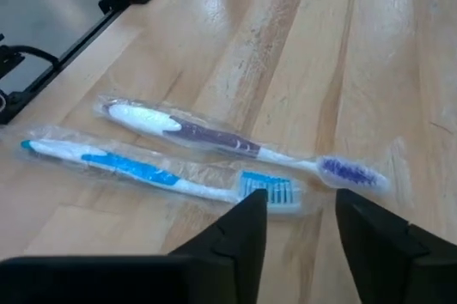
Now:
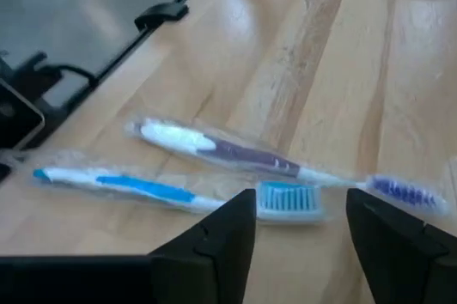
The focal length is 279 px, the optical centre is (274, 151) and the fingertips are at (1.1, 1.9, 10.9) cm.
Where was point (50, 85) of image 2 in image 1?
[10, 68]
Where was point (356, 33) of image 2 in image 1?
[319, 16]
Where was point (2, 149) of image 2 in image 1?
out of view
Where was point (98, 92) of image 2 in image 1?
[63, 75]
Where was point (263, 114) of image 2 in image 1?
[230, 93]
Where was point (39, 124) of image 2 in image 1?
[1, 106]
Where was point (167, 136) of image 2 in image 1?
[135, 118]
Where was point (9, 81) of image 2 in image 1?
out of view
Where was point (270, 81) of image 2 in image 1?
[237, 61]
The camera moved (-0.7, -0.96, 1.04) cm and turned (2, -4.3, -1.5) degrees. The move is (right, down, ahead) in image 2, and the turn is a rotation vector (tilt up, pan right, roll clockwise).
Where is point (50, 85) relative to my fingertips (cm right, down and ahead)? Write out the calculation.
Match in image 1: (10, 68)
Lens distortion: small
Corrected for the turn = (10, 68) rotated by (-2, 4.3, 1.5) degrees = (51, 77)
Parallax in y = 77 - 85 = -8 px, too small to triangulate
Depth by eye ~ 21.4 cm
Right of the camera ~ -17.4 cm
Down from the camera ~ -5.1 cm
Offset = (right, down, depth) - fingertips = (-17.4, -5.1, 21.4) - (1.1, 1.9, 10.9) = (-18.5, -7.0, 10.5) cm
If I closed now, would that point be between the fingertips? no
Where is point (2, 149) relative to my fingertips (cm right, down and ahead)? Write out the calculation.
Match in image 1: out of view, so can't triangulate
Depth by eye ~ 18.2 cm
Right of the camera ~ -17.9 cm
Down from the camera ~ -0.1 cm
Offset = (right, down, depth) - fingertips = (-17.9, -0.1, 18.2) - (1.1, 1.9, 10.9) = (-19.0, -2.0, 7.3) cm
If I closed now, would that point be between the fingertips? no
